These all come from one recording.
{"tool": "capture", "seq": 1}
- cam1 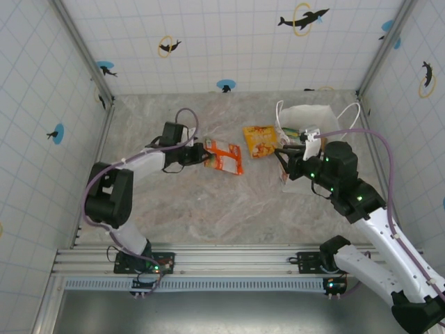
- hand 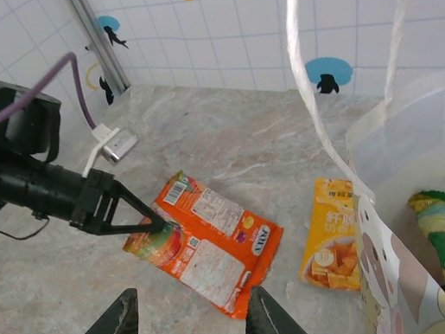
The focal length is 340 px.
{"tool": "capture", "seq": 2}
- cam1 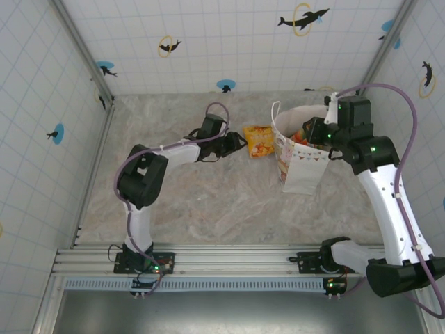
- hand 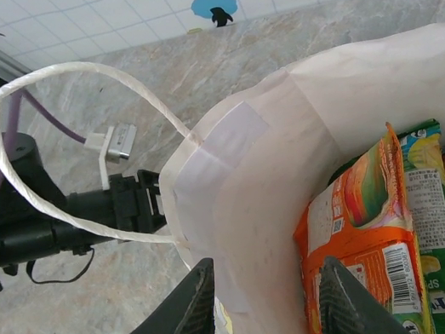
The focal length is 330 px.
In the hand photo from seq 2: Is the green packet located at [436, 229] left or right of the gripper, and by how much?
right 114 mm
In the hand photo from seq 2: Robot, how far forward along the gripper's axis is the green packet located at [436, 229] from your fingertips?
107 mm
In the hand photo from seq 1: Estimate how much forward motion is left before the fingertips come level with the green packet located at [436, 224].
97 mm
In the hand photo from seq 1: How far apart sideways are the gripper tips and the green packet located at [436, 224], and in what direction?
right 143 mm
